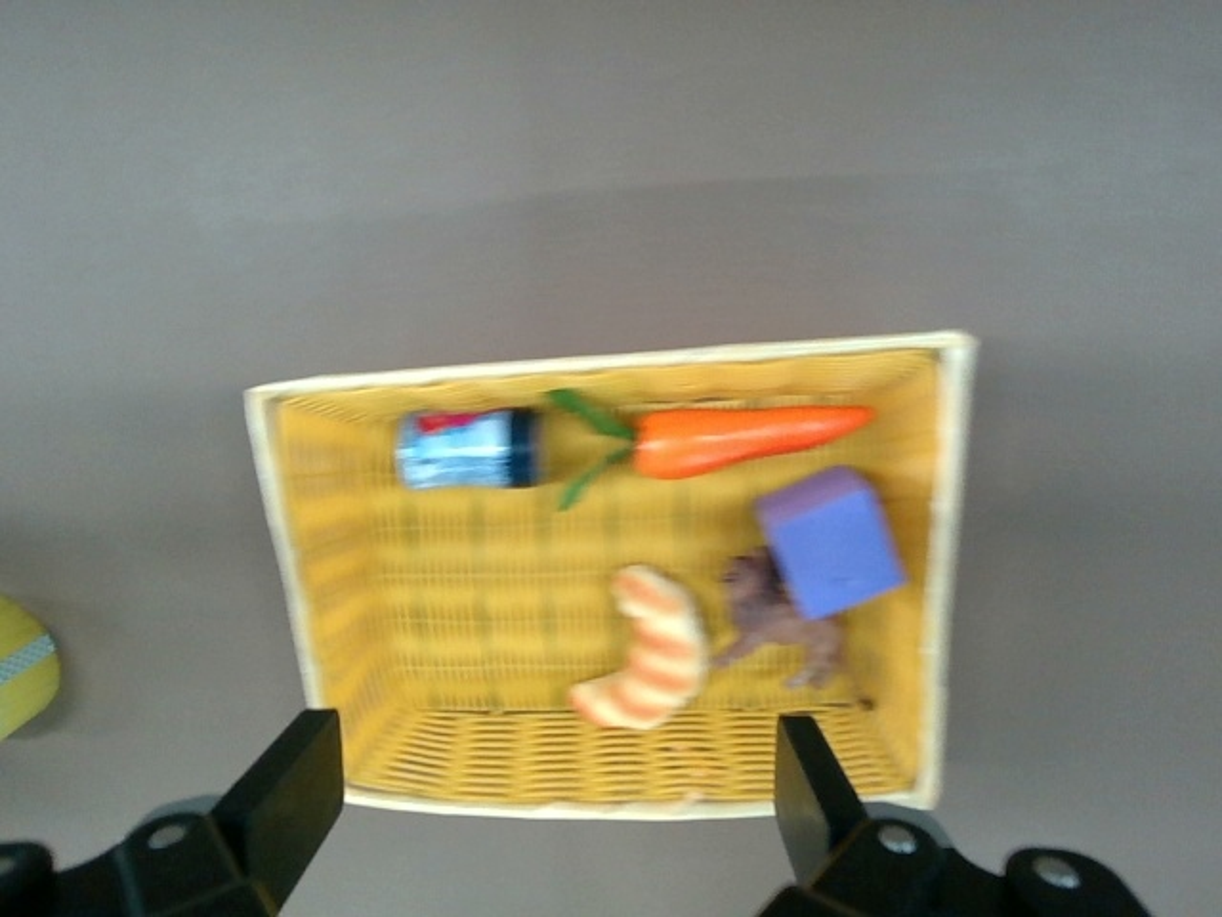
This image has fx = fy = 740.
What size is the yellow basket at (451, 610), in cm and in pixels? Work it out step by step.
True span ≈ 38.9 cm
Opposite edges: (290, 609), (951, 568)
Span in the image = √((951 − 290)² + (609 − 568)²) = 662 px
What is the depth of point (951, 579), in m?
0.48
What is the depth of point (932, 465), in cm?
41.6
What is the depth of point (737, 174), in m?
0.43
